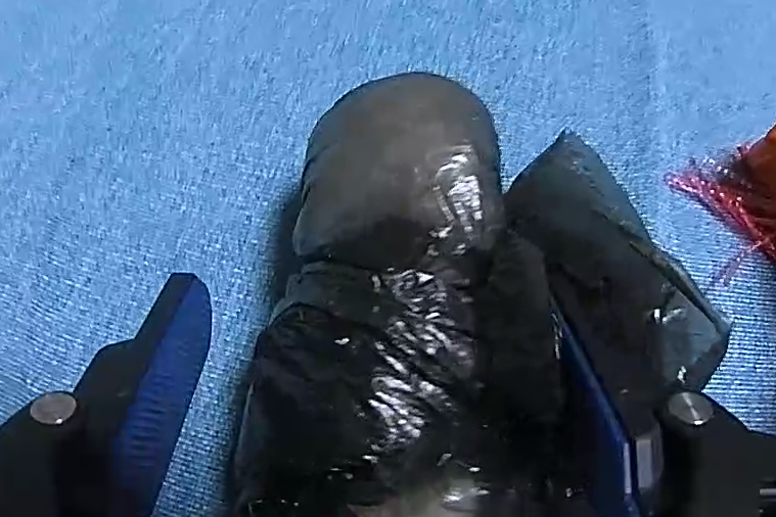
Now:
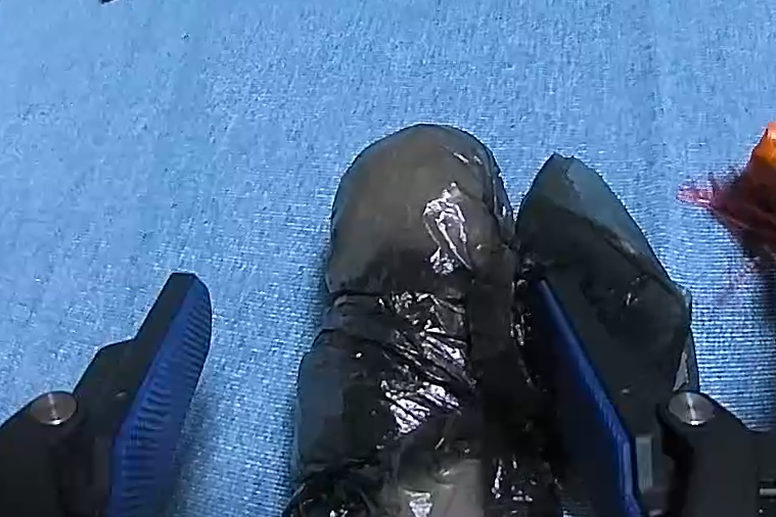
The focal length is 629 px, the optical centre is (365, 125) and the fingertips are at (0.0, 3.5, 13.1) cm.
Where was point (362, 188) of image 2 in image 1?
[351, 140]
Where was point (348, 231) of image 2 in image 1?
[330, 188]
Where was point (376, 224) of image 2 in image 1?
[370, 185]
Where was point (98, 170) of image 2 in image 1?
[27, 80]
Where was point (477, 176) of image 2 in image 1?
[486, 141]
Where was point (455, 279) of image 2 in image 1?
[464, 262]
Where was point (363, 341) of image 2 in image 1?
[351, 325]
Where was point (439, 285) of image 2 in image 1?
[442, 266]
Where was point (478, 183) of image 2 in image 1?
[487, 149]
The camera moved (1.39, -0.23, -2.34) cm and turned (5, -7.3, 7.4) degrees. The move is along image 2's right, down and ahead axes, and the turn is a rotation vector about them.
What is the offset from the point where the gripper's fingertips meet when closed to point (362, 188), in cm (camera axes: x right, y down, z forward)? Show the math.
In image 1: (351, 140)
Lens distortion: small
Corrected for the turn = (351, 140) rotated by (-5, 7.3, -7.4) degrees = (437, 192)
Parallax in x = 437 − 362 = 75 px
Pixels from centre = 437 − 365 = 72 px
Depth = (focal length × move right − pixels from centre × move ahead) / parallax = (629 × 1.39 − 72 × (-2.34)) / 75 = (874.31 − (-168.48)) / 75 = 1042.79 / 75 = 13.9 cm
Right of the camera = (x − centre x) × depth / focal length = (362 − 365) × 13.9 / 629 = -0.1 cm
Down from the camera = (y − centre y) × depth / focal length = (188 − 125) × 13.9 / 629 = 1.4 cm
From the fingertips = (right, down, depth) − fingertips = (-0.1, 1.4, 13.9) − (0.0, 3.5, 13.1) = (-0.1, -2.1, 0.8) cm
Would the fingertips close on that exact spot? maybe
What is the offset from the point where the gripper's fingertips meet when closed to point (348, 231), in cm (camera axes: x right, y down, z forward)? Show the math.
In image 1: (330, 188)
Lens distortion: small
Corrected for the turn = (330, 188) rotated by (-5, 7.3, -7.4) degrees = (422, 243)
Parallax in x = 422 − 348 = 74 px
Pixels from centre = 422 − 365 = 57 px
Depth = (focal length × move right − pixels from centre × move ahead) / parallax = (629 × 1.39 − 57 × (-2.34)) / 74 = (874.31 − (-133.38)) / 74 = 1007.69 / 74 = 13.6 cm
Right of the camera = (x − centre x) × depth / focal length = (348 − 365) × 13.6 / 629 = -0.4 cm
Down from the camera = (y − centre y) × depth / focal length = (231 − 125) × 13.6 / 629 = 2.3 cm
From the fingertips = (right, down, depth) − fingertips = (-0.4, 2.3, 13.6) − (0.0, 3.5, 13.1) = (-0.4, -1.2, 0.5) cm
Would the fingertips close on that exact spot? maybe
